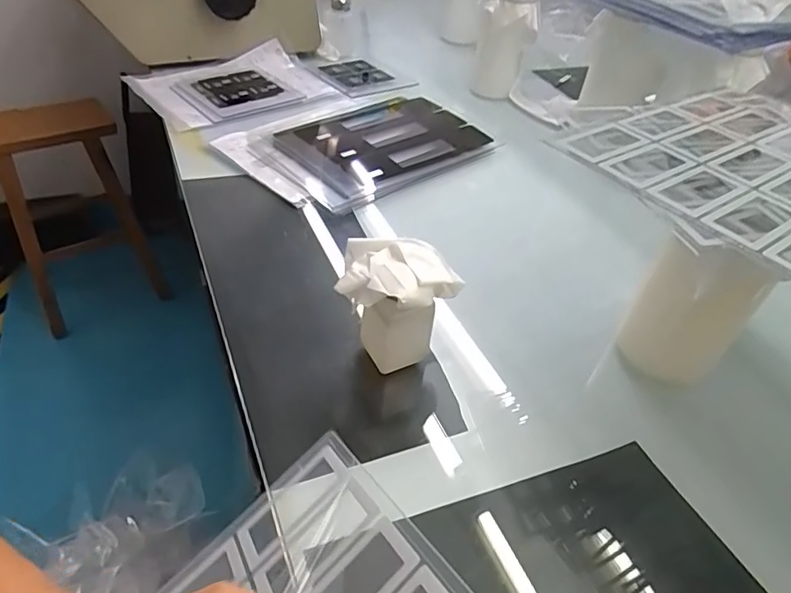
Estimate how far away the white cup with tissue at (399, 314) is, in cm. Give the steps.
Endpoints: (385, 237), (385, 375)
Physical size ≈ 12.7 cm
Size in the image = 375 − 237 = 138 px
Focal length ≈ 530 px
Depth = focal length × physical size / size in the image = 530 × 12.7 / 138 = 48.8 cm
